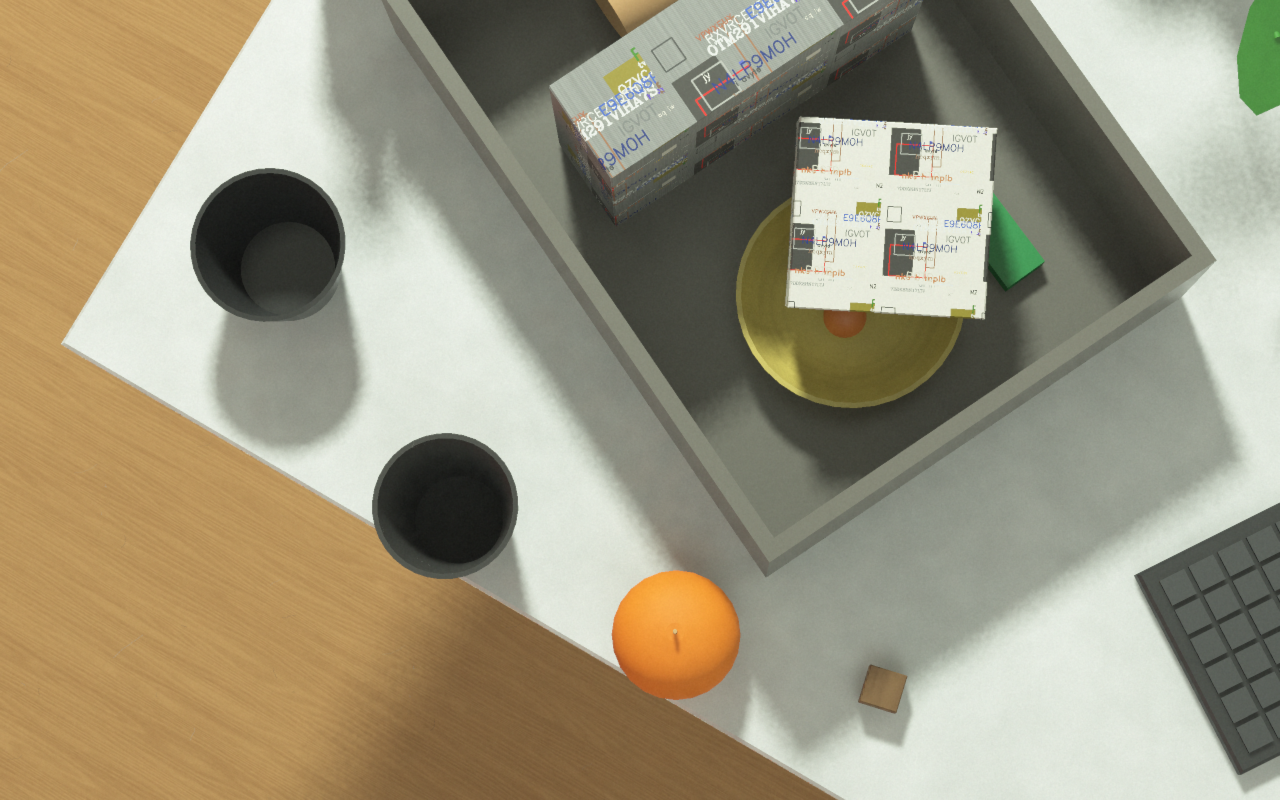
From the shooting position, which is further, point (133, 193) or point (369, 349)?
point (133, 193)

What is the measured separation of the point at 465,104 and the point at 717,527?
0.965 ft

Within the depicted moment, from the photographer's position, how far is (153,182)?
2383mm

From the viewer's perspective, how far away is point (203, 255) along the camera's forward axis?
1.65m

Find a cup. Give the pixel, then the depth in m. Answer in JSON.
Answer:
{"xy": [268, 246], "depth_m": 1.717}

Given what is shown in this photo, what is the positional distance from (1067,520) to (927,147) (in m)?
0.25

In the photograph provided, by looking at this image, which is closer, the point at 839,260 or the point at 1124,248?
the point at 839,260

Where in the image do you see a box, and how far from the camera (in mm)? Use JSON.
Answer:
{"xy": [891, 217], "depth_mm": 1591}

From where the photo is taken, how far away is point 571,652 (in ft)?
7.62

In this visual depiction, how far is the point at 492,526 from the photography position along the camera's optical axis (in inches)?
66.56

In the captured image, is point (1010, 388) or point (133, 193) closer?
point (1010, 388)

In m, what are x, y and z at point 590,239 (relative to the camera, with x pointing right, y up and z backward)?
(-0.030, 0.096, -1.713)

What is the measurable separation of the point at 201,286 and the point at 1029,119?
0.51m

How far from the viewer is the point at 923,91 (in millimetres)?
1719

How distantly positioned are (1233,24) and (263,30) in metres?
0.59

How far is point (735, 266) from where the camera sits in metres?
1.71

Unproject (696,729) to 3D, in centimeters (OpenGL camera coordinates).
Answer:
(4.6, -26.7, -231.1)

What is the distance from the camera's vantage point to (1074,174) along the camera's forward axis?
67.32 inches

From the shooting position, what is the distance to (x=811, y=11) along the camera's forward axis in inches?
61.42
